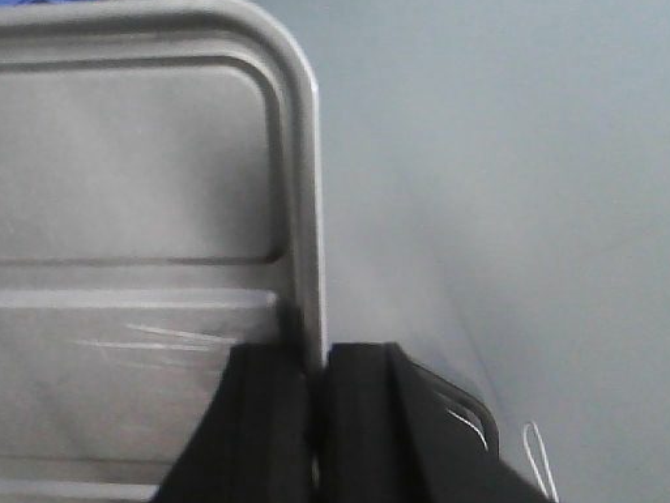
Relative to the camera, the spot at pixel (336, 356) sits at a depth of 10.4 cm.
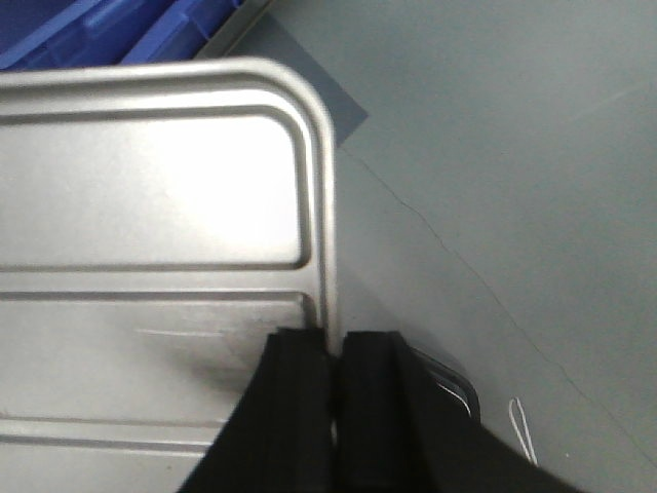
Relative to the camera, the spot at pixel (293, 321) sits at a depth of 11.8 cm.
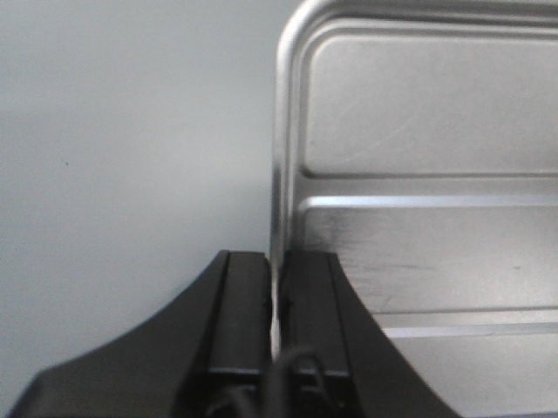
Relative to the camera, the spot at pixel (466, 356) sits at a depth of 14.5 cm.
